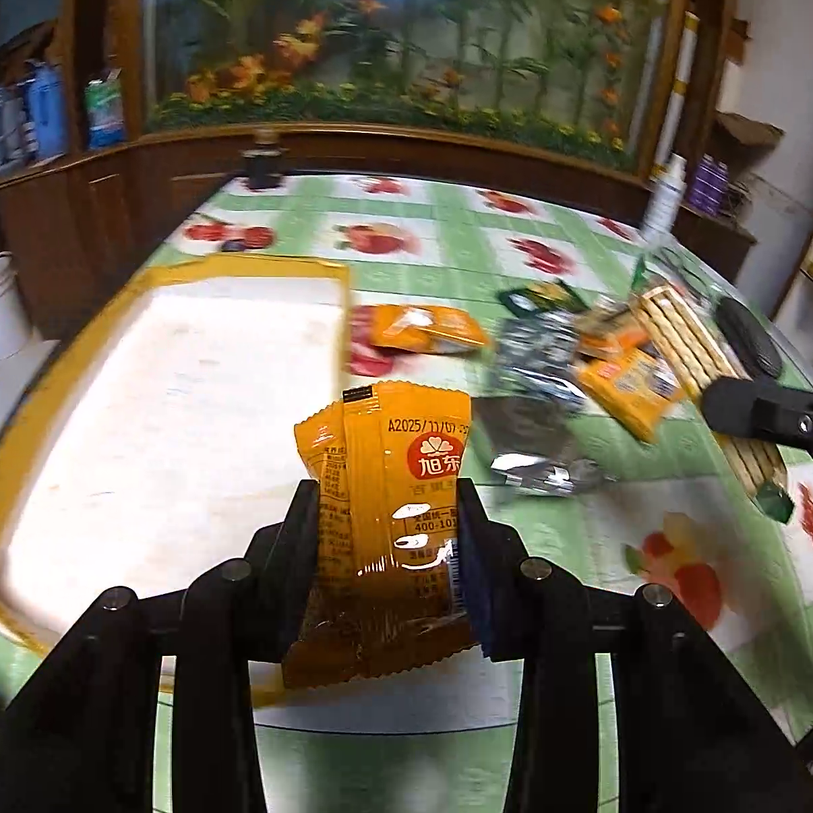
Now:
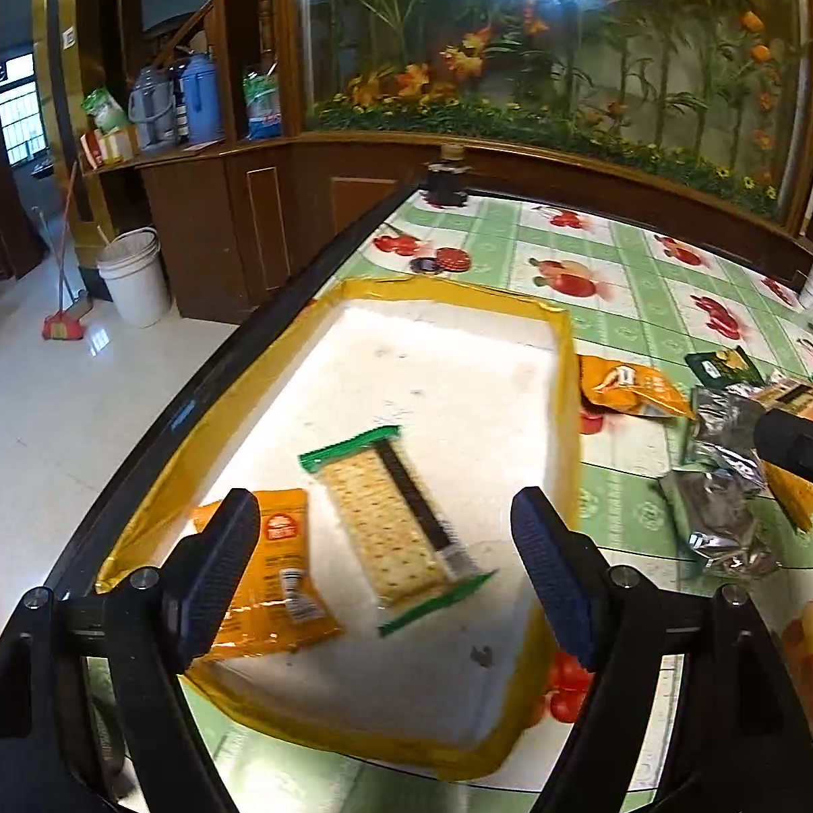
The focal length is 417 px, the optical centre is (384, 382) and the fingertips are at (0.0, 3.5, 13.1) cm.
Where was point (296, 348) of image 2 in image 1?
[103, 338]
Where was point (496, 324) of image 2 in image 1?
[284, 288]
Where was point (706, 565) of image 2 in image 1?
[516, 486]
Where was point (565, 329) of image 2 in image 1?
[347, 282]
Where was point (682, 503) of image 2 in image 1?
[484, 428]
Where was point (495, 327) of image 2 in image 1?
[284, 291]
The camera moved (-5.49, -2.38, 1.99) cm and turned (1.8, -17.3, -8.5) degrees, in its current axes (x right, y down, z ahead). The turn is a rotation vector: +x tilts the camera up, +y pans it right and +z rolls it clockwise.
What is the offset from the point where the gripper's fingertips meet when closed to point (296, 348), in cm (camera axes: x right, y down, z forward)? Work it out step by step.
Match in image 1: (103, 338)
Lens distortion: too large to triangulate
Depth by eye ≈ 28.9 cm
Right of the camera ≈ -6.2 cm
Down from the camera ≈ -2.5 cm
From the fingertips = (right, down, depth) − fingertips = (-6.2, -2.5, 28.9) − (0.0, 3.5, 13.1) = (-6.2, -6.0, 15.8) cm
Between the fingers? no
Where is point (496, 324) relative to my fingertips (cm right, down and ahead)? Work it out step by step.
Match in image 1: (284, 288)
Lens distortion: too large to triangulate
Depth by eye ≈ 31.0 cm
Right of the camera ≈ 8.6 cm
Down from the camera ≈ -4.5 cm
From the fingertips = (right, down, depth) − fingertips = (8.6, -4.5, 31.0) − (0.0, 3.5, 13.1) = (8.6, -8.0, 17.9) cm
Between the fingers? no
